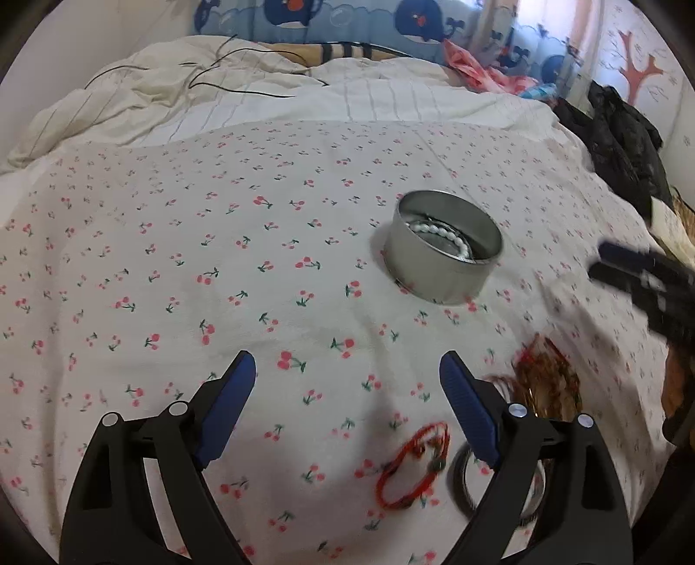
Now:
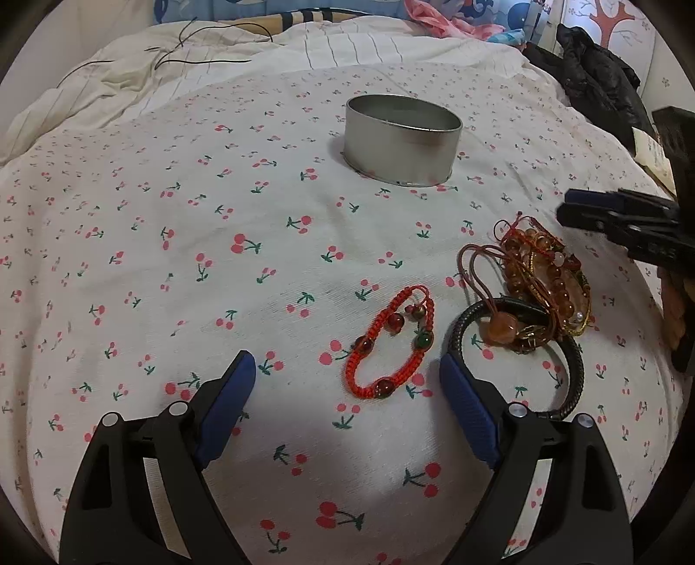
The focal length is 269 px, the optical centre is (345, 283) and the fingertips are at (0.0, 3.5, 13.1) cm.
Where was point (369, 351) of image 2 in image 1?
[394, 472]
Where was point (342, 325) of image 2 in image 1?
[375, 449]
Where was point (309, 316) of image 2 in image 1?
[350, 439]
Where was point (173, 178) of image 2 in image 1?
[210, 260]
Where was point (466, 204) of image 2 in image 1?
[492, 328]
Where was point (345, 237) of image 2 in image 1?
[383, 366]
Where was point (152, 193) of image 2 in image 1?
[187, 273]
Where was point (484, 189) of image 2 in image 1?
[510, 307]
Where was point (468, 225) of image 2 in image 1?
[490, 354]
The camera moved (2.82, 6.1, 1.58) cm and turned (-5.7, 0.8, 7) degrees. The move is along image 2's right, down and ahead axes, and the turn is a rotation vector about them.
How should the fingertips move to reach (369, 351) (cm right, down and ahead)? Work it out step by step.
In image 1: (394, 472)
Lens distortion: too large to triangulate
Depth ≈ 11.9 cm
Right of the camera = (x − centre x) × depth ÷ focal length = (369 − 345) × 11.9 ÷ 269 = 1.1 cm
Down from the camera = (y − centre y) × depth ÷ focal length = (351 − 283) × 11.9 ÷ 269 = 3.0 cm
Offset = (right, down, depth) − fingertips = (1.1, 3.0, 11.9) − (0.0, 3.5, 13.1) = (1.1, -0.5, -1.2) cm
Between the fingers? yes
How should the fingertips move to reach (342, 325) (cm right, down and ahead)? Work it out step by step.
In image 1: (375, 449)
Lens distortion: too large to triangulate
Depth ≈ 12.7 cm
Right of the camera = (x − centre x) × depth ÷ focal length = (342 − 345) × 12.7 ÷ 269 = -0.1 cm
Down from the camera = (y − centre y) × depth ÷ focal length = (325 − 283) × 12.7 ÷ 269 = 2.0 cm
Offset = (right, down, depth) − fingertips = (-0.1, 2.0, 12.7) − (0.0, 3.5, 13.1) = (-0.1, -1.5, -0.4) cm
Between the fingers? maybe
